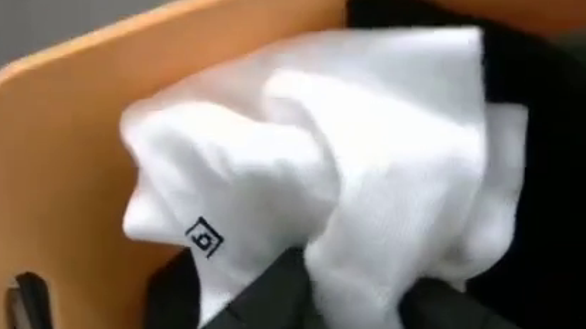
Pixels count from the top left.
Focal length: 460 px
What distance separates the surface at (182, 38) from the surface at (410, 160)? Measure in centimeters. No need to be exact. That's roughly 6 cm.
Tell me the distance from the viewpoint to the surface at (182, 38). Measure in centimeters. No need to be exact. Its depth is about 10 cm.
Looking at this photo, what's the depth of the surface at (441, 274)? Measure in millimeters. The surface at (441, 274) sits about 86 mm away.
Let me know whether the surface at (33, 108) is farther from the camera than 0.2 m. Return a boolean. false
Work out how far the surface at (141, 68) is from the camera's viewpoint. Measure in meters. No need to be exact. Maybe 0.11 m.
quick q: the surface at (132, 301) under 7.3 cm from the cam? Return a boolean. false
